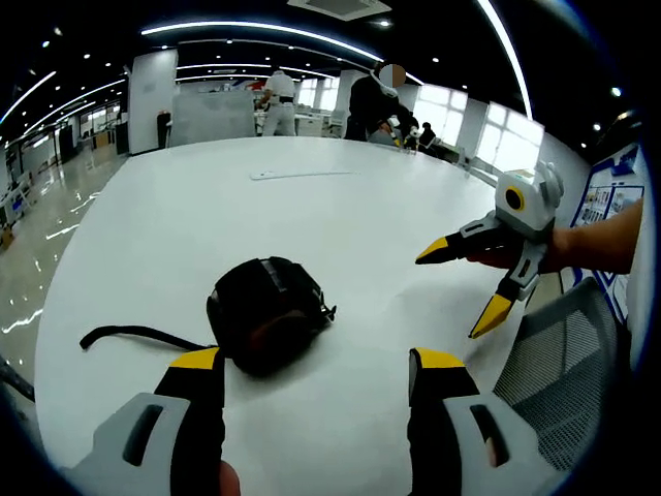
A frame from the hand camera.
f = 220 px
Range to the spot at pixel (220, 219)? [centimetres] 32.8 centimetres.
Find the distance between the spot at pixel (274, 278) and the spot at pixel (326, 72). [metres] 7.236 metres.
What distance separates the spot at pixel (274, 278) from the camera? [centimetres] 13.5 centimetres.
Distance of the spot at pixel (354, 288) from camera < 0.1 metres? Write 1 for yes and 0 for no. 0
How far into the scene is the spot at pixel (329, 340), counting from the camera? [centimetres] 19.7 centimetres.
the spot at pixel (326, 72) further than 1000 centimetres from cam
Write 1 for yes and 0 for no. 0
